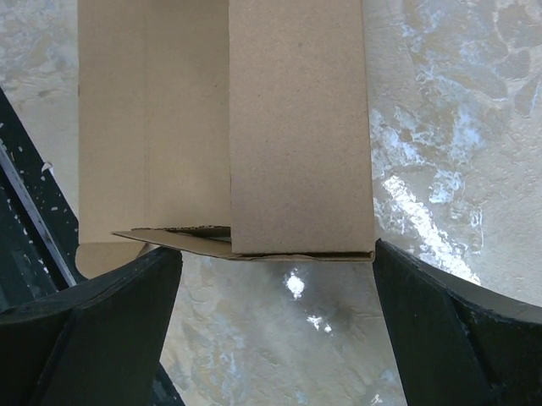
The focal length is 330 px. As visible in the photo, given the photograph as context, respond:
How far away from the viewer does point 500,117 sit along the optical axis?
0.18 metres

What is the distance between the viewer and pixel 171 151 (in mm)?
225

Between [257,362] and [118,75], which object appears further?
[118,75]

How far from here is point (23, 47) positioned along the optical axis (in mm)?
262

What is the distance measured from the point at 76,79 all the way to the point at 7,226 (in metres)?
0.12

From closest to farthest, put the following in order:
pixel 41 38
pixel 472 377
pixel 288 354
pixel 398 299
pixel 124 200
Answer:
pixel 472 377, pixel 398 299, pixel 288 354, pixel 124 200, pixel 41 38

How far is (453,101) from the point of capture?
187 millimetres

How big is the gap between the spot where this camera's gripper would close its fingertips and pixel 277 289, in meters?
0.07

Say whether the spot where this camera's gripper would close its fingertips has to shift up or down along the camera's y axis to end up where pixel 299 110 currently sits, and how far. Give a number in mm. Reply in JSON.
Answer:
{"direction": "up", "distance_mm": 53}

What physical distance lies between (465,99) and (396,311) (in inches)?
5.32

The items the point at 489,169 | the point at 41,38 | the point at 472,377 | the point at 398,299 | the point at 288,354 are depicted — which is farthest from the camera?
the point at 41,38

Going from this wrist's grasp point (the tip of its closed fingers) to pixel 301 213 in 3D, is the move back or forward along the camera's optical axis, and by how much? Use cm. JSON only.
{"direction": "back", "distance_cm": 3.1}

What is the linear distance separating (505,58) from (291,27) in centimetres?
13.7

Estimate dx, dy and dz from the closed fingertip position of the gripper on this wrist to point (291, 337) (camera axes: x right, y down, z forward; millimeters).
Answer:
(10, 61, 54)

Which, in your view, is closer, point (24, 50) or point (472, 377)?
point (472, 377)

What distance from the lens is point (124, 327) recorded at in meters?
0.10

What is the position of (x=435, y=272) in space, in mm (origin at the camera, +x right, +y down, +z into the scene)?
(50, 20, 104)

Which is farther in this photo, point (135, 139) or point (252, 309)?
point (135, 139)

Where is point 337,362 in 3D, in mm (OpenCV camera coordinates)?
(35, 91, 196)

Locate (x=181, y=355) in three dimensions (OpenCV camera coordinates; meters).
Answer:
(-0.064, 0.098, 0.220)

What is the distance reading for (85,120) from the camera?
24.2cm

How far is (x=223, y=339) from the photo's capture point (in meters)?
0.21

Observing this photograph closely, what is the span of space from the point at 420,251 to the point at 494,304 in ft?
0.38

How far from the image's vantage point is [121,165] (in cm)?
23.4

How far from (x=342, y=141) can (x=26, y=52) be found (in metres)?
0.28

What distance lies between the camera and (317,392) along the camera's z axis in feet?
0.65

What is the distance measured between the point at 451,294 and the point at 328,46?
90 mm
